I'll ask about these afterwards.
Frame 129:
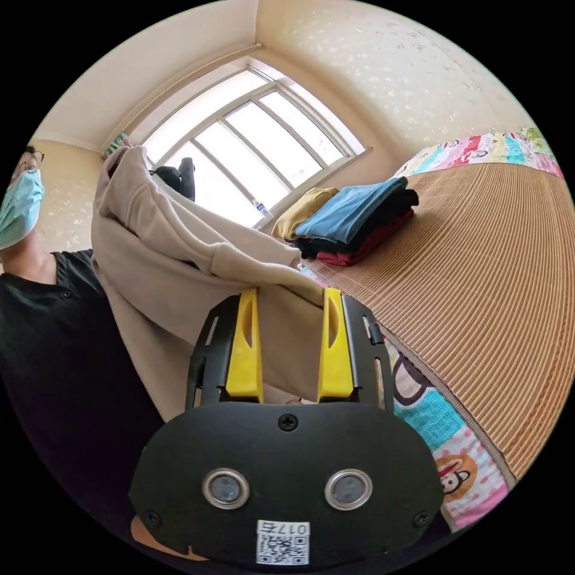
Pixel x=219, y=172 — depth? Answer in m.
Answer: 1.52 meters.
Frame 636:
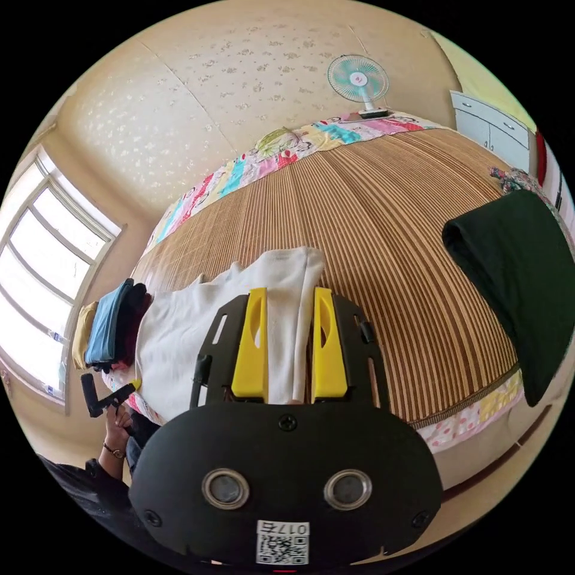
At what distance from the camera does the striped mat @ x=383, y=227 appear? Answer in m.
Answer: 0.29 meters.
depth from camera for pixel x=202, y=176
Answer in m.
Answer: 1.31 meters.
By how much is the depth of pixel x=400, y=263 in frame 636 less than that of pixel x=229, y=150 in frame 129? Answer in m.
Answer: 1.22 meters.
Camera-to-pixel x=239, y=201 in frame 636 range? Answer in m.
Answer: 0.64 meters.
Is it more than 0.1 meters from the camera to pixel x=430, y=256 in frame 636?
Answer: Yes.
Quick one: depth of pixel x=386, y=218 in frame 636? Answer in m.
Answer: 0.30 meters.
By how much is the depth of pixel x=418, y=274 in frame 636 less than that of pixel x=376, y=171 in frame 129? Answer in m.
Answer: 1.18 meters.
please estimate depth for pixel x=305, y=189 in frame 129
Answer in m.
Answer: 1.58 meters.
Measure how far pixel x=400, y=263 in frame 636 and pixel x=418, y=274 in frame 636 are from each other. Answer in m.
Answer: 0.04 meters.
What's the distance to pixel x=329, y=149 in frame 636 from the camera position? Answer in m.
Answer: 0.58 meters.
